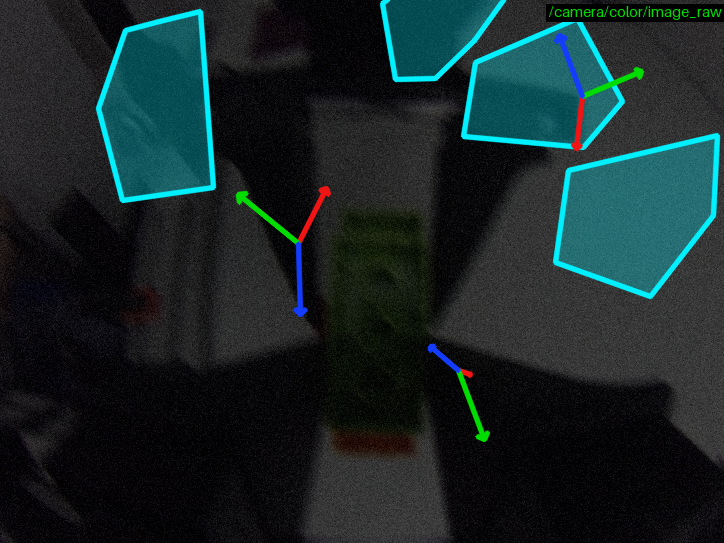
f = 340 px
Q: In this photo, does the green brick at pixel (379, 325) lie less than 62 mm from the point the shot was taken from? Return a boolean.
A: False
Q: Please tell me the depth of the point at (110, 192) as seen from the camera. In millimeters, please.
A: 1168 mm.
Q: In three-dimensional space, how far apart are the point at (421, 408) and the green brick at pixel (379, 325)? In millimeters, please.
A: 32 mm.
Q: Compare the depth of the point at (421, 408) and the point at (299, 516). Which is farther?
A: The point at (421, 408).
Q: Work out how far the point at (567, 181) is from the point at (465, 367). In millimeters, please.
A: 325 mm.
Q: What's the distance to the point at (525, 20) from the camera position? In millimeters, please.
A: 456 mm.
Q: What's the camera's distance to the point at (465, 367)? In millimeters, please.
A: 72 mm.
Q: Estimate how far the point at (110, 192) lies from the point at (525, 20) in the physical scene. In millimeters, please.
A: 1572 mm.
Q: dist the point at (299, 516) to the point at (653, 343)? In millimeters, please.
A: 327 mm.
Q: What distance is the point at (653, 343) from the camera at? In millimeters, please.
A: 229 mm.
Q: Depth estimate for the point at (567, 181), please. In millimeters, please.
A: 307 mm.
